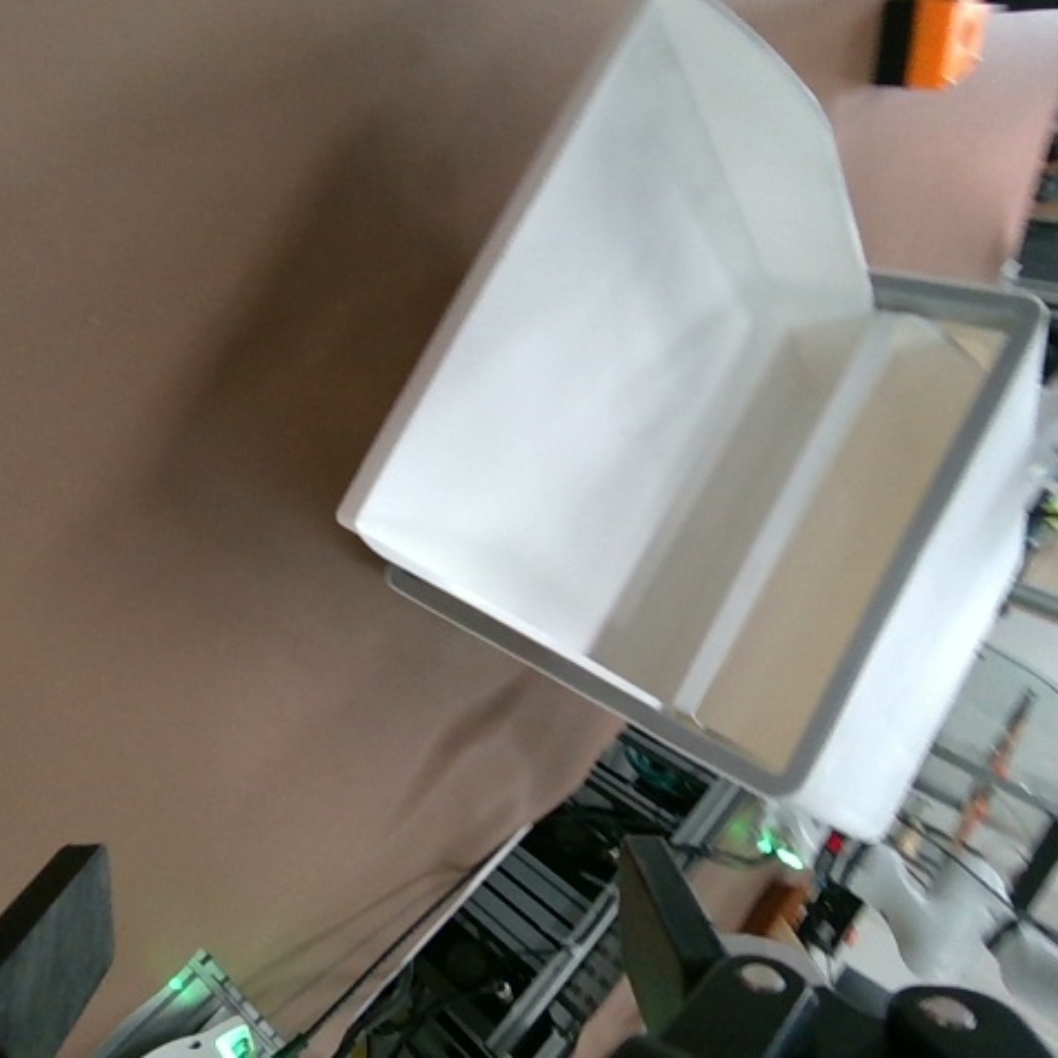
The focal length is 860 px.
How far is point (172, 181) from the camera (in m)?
0.382
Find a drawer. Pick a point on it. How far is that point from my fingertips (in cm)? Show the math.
Where the fingertips would meet: pixel (370, 859), depth ≈ 16.4 cm
Drawer: pixel (639, 412), depth ≈ 46.3 cm
Forward = object depth − fingertip depth = 46.3 − 16.4 = 29.9 cm
Right of the fingertips ≈ 12.5 cm
Down from the fingertips ≈ -12.8 cm
Straight-line distance = √(forward² + right² + down²) = √(29.9² + 12.5² + (-12.8)²) = 34.8 cm
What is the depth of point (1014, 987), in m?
1.423
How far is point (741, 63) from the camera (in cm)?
36.4
